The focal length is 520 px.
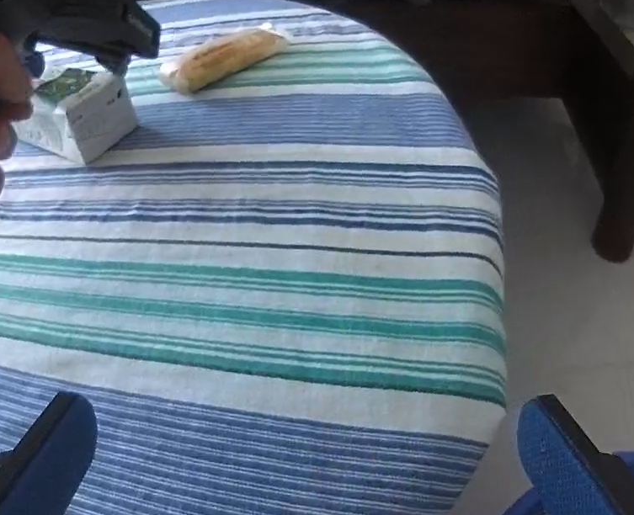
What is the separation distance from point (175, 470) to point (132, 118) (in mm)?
221

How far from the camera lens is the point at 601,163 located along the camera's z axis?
27.95 inches

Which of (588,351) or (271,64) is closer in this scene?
(271,64)

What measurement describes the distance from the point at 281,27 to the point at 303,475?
343mm

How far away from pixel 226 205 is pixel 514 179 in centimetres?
75.3

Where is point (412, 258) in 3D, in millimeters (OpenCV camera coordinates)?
(39, 1, 209)

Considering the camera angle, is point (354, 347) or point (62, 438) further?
point (354, 347)

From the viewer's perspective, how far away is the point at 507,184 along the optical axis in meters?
0.867

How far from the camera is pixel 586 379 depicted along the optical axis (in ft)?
2.023

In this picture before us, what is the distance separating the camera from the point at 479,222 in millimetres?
218

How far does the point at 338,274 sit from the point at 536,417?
0.116 meters

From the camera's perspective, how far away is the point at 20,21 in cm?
14.3

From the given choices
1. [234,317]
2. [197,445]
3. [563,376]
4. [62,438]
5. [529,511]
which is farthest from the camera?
[563,376]

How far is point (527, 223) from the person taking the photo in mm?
807

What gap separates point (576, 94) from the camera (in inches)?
31.30

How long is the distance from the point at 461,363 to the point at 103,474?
13.1 centimetres

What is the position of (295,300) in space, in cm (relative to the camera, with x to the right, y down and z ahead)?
(-0.8, 1.7, 20.1)

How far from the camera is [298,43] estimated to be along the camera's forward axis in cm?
35.9

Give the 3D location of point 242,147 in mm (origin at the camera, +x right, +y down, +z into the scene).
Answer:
(-40, -59, 275)

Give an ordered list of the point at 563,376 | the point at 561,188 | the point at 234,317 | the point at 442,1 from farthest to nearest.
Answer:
the point at 561,188 → the point at 442,1 → the point at 563,376 → the point at 234,317

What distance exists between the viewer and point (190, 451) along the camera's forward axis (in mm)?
163

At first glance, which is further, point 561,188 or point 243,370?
point 561,188

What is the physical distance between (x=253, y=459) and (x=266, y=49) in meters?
0.278
